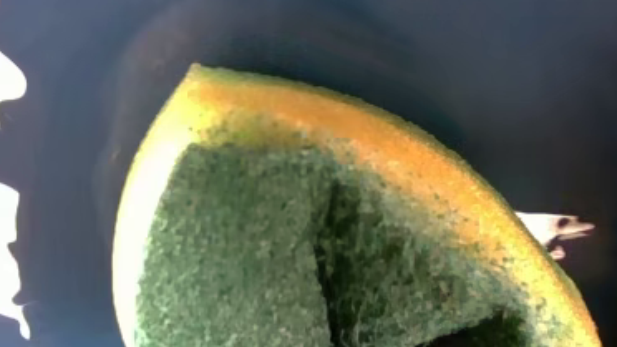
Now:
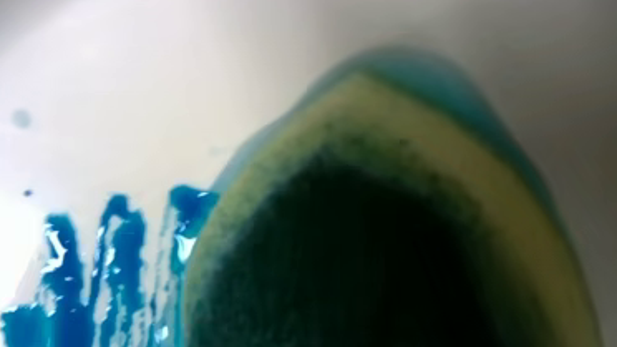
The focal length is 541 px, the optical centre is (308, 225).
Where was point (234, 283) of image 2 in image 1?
moved
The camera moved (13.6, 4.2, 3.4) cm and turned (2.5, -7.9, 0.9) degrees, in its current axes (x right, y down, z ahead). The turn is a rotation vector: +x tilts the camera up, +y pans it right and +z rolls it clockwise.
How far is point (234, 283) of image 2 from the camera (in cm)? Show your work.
In image 1: it moved, so can't triangulate
Depth by eye ≈ 8.1 cm
